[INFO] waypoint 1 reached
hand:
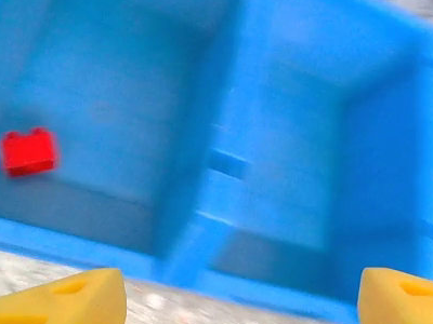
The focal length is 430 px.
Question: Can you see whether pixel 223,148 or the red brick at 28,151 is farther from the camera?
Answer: The red brick at 28,151

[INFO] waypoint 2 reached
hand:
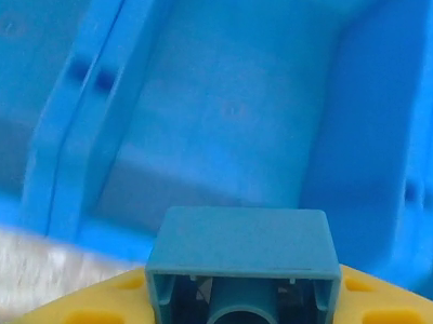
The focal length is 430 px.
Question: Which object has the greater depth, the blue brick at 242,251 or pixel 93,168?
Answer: Pixel 93,168

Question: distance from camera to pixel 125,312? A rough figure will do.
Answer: 7 centimeters

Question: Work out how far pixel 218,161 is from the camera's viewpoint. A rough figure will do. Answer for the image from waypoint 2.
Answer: 28 centimeters

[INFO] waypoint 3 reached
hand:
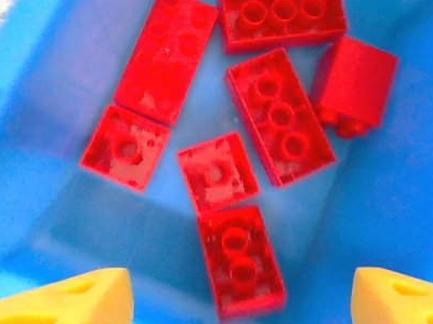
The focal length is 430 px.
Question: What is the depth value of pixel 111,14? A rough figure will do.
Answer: 16 centimeters

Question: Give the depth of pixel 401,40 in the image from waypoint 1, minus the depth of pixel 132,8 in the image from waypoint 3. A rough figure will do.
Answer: 16 centimeters

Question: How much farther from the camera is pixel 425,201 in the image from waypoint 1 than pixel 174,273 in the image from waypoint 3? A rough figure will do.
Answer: 6 centimeters

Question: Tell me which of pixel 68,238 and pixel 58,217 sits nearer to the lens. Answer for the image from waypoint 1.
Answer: Pixel 68,238

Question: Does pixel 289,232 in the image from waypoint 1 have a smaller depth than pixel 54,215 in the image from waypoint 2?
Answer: No

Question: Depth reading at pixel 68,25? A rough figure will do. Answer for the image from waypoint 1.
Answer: 34 centimeters

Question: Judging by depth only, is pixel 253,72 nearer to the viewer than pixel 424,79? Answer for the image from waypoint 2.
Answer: No

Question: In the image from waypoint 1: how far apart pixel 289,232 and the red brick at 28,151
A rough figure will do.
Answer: 21 centimeters

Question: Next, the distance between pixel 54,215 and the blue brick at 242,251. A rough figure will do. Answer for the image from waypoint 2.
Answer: 14 centimeters

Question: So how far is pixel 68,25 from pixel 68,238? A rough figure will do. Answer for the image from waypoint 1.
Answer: 18 centimeters

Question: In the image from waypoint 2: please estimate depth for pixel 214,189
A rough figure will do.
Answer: 28 centimeters

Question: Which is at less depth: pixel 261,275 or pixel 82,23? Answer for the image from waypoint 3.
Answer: Pixel 82,23

